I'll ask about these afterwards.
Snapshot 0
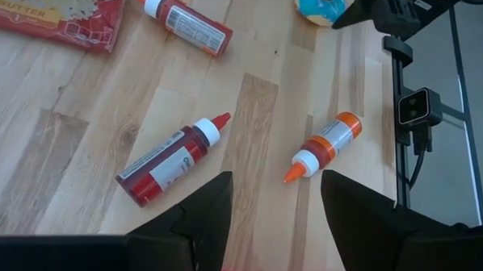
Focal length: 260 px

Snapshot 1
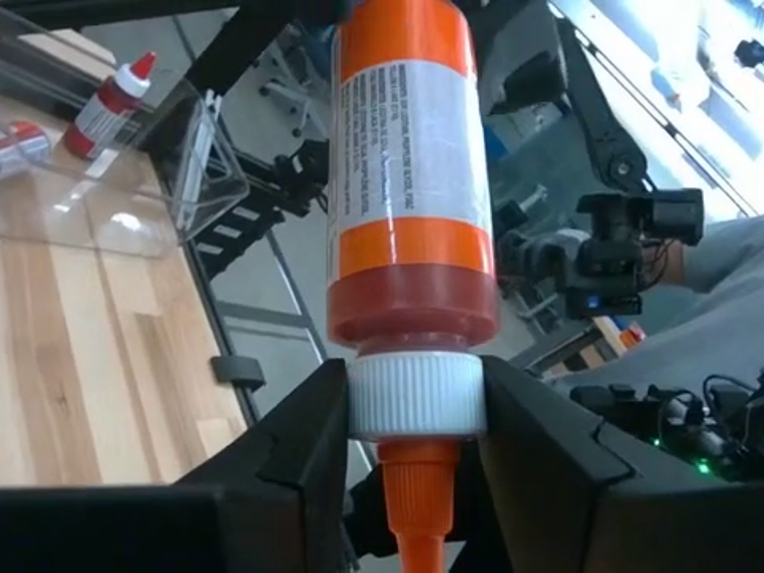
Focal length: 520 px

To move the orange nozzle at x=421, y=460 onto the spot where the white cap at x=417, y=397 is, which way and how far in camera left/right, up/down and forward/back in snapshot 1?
left by 0.001m, up by 0.012m and back by 0.002m
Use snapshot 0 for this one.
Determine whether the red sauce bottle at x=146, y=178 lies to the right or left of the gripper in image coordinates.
left
